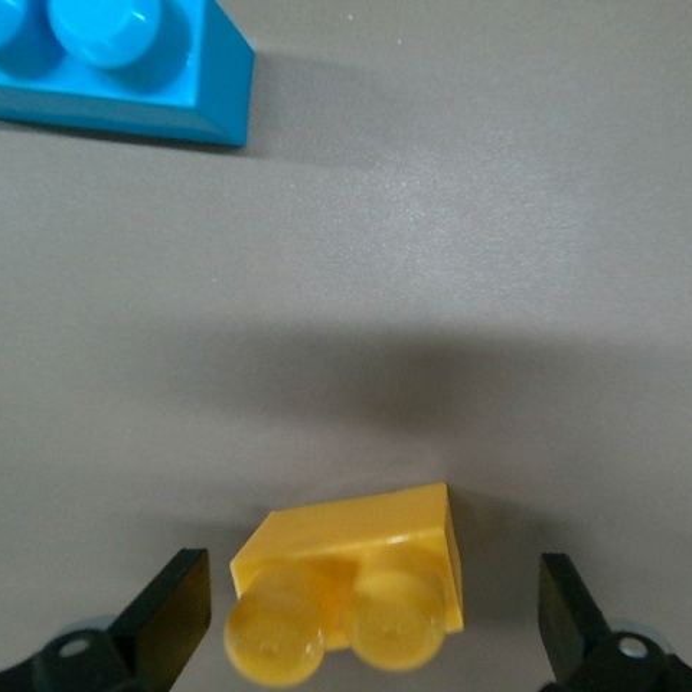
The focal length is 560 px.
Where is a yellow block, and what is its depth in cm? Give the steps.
Position in the image: (358, 573)
Edge pixels: (234, 609), (458, 570)
Size in the image = √((458 − 234)² + (609 − 570)²) = 227 px
Real size ≈ 6.2 cm
Distance from the camera = focal length × real size / size in the image = 560 × 6.2 / 227 = 15.3 cm
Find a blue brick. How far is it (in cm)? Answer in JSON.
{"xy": [64, 64], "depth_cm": 14.3}
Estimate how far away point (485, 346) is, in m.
0.183
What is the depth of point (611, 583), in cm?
18.8
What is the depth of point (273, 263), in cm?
18.3
